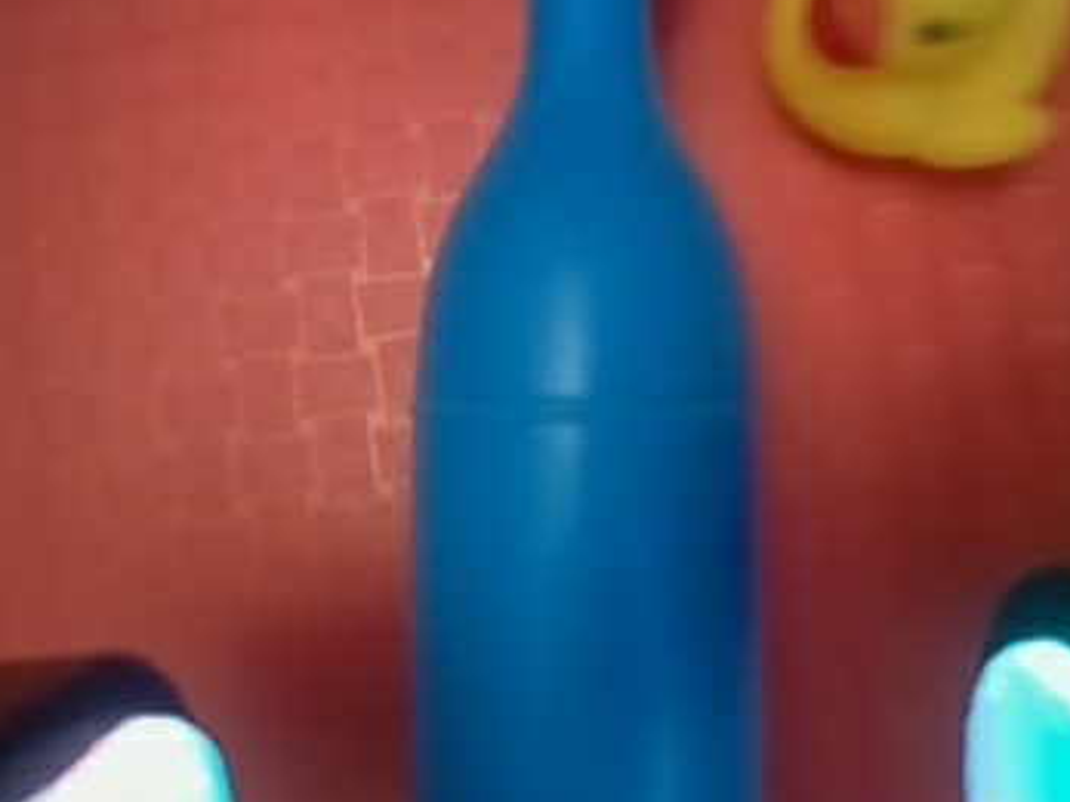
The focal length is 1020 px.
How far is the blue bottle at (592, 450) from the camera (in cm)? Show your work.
Actual size ≈ 3.1 cm
Endpoints: (417, 450), (750, 450)
Size in pixels = 750 − 417 = 333 px
Distance = focal length × actual size / size in pixels = 1020 × 3.1 / 333 = 9.5 cm
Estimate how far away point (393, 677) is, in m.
0.11
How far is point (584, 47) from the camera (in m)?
0.10
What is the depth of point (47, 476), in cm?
11.7
